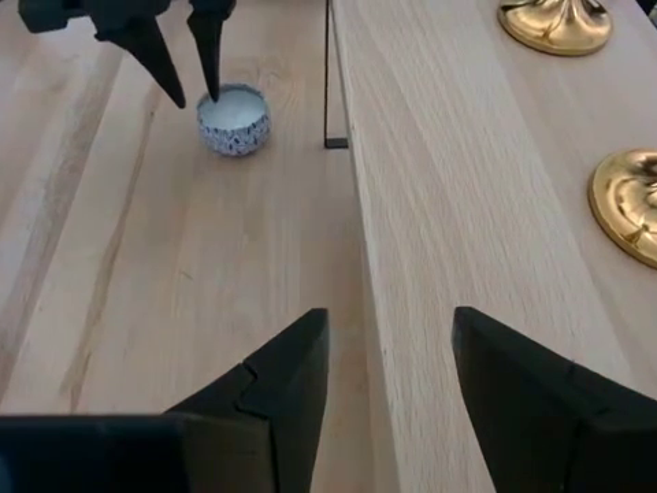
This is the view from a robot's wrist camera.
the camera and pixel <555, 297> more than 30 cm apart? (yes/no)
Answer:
No.
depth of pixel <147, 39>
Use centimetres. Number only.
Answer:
33.3
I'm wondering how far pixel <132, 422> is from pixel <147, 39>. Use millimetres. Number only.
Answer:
363
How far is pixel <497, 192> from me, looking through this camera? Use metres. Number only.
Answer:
0.197
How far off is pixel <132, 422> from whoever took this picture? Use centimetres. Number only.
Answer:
3.5
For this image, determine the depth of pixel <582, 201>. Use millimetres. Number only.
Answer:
194
